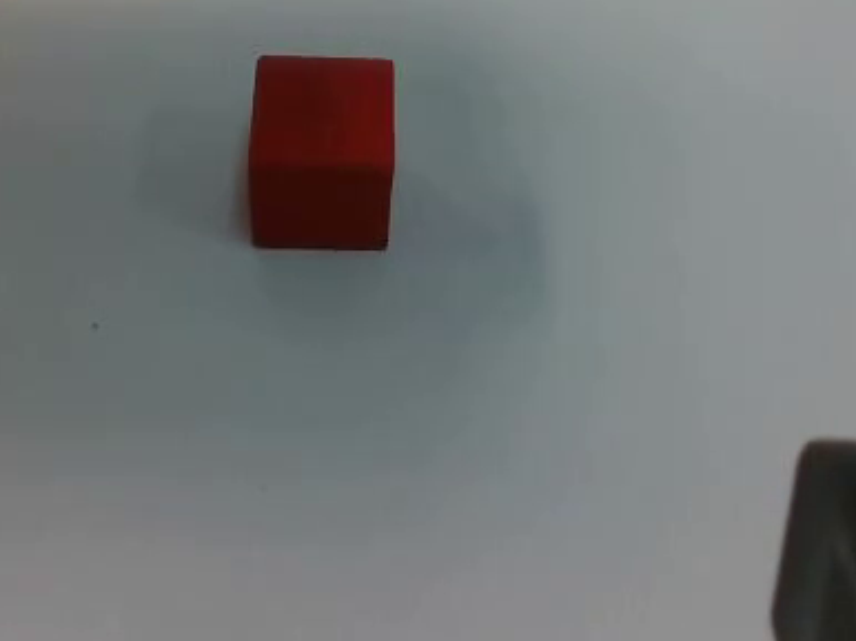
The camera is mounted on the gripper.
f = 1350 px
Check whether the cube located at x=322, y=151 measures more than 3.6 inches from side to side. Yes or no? No
